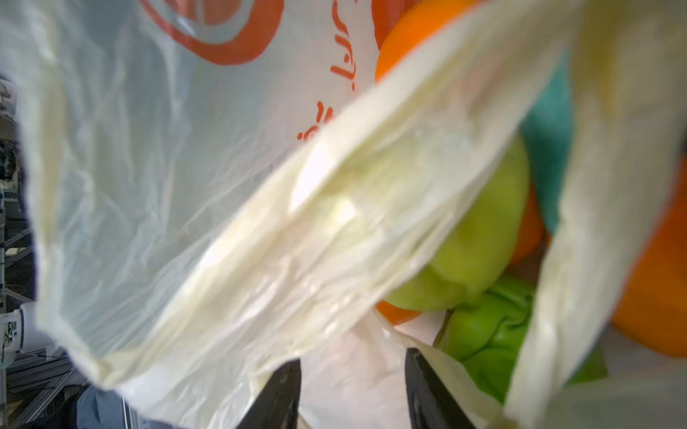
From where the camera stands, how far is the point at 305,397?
0.576ft

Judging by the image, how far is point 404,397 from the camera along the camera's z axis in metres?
0.144

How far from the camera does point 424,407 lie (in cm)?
6.9

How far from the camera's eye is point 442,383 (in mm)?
74

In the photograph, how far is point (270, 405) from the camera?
0.066m
